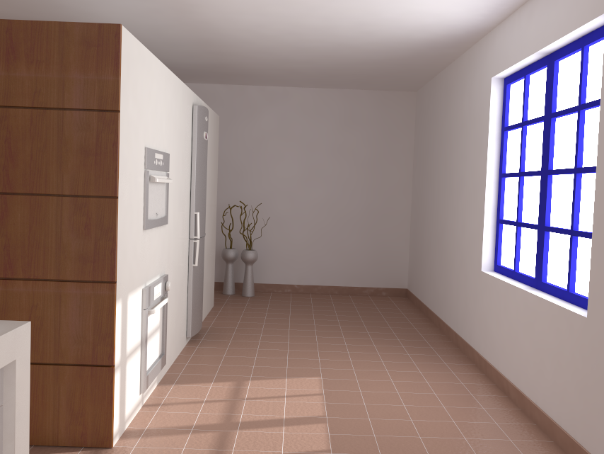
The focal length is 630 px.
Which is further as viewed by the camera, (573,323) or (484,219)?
(484,219)

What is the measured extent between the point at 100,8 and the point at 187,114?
3.10 ft

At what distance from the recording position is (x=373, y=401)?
3.81 meters

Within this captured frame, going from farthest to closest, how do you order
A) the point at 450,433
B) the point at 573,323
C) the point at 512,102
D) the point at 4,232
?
the point at 512,102 > the point at 450,433 > the point at 573,323 > the point at 4,232

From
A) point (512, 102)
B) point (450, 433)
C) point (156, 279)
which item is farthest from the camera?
point (512, 102)

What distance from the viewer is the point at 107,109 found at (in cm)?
291

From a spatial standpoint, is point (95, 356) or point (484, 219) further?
point (484, 219)

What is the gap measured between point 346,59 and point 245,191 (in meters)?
2.40

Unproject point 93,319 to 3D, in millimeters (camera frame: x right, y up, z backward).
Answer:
(-984, -438, -2967)

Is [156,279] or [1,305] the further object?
[156,279]

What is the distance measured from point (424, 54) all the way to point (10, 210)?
12.6ft

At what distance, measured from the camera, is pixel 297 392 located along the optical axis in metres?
3.93

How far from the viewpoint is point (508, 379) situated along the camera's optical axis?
4.03 metres

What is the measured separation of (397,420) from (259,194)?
14.8 feet

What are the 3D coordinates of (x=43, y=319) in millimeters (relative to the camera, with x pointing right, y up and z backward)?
(-1220, -437, -2965)

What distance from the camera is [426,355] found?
494 cm

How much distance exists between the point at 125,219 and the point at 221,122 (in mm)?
4665

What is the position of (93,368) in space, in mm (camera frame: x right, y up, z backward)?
(-992, -671, -2981)

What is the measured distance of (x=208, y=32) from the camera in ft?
16.5

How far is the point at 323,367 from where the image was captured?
177 inches

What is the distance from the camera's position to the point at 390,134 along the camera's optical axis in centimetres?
762

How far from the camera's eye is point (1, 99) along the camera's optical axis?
2.90 metres

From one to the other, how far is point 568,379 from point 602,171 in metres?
1.06
